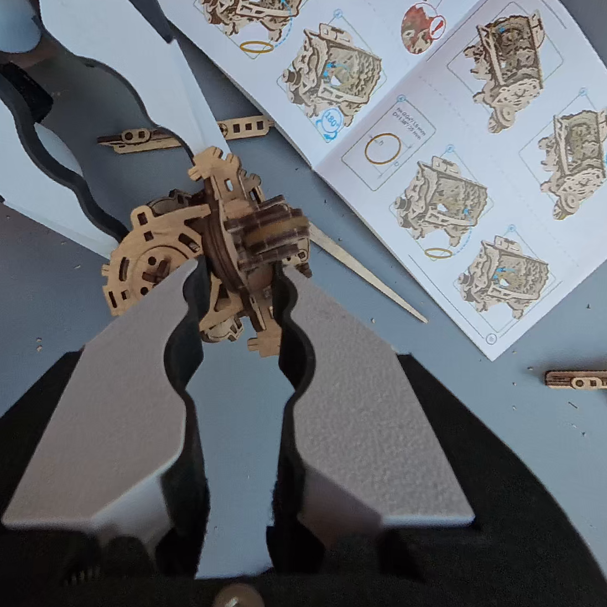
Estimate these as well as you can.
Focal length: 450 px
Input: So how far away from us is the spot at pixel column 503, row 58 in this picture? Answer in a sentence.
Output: The distance between the camera and the spot at pixel column 503, row 58 comes out to 24.2 centimeters.
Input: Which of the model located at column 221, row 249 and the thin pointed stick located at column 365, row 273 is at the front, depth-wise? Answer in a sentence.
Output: Of the model located at column 221, row 249 and the thin pointed stick located at column 365, row 273, the camera is closer to the model.
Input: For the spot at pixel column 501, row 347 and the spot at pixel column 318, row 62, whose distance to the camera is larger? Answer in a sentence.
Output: As for the spot at pixel column 501, row 347 and the spot at pixel column 318, row 62, the farther away is the spot at pixel column 501, row 347.
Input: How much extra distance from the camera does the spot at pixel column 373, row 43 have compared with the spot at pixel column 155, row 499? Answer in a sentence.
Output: The additional distance from the camera to the spot at pixel column 373, row 43, beyond the spot at pixel column 155, row 499, is 16.2 centimeters.
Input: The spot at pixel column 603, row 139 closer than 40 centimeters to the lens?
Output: yes
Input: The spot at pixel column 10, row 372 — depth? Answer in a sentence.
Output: The spot at pixel column 10, row 372 has a depth from the camera of 23.4 centimeters.
